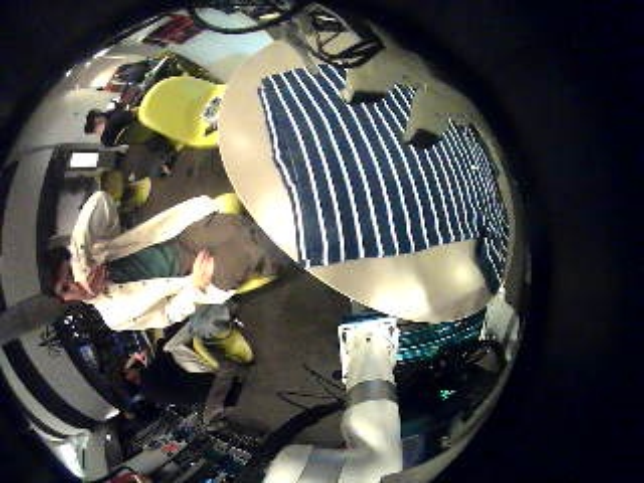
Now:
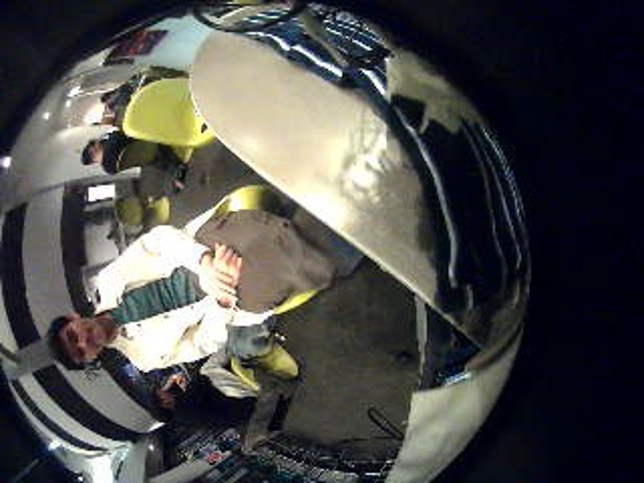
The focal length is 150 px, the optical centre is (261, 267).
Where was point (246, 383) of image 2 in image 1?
[206, 360]
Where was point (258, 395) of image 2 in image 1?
[216, 373]
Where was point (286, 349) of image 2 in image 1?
[243, 334]
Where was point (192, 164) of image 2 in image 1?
[183, 154]
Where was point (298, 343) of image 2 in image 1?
[254, 329]
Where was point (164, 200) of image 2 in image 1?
[146, 180]
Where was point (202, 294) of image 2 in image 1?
[184, 270]
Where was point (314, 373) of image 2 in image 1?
[266, 358]
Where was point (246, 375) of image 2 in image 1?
[206, 354]
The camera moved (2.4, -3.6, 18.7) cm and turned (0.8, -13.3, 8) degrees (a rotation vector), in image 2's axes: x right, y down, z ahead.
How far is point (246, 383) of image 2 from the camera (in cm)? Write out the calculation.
In image 1: (206, 360)
Lens distortion: too large to triangulate
Depth by eye: about 91.0 cm
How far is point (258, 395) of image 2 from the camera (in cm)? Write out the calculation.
In image 1: (216, 373)
Lens distortion: too large to triangulate
Depth by eye: about 82.6 cm
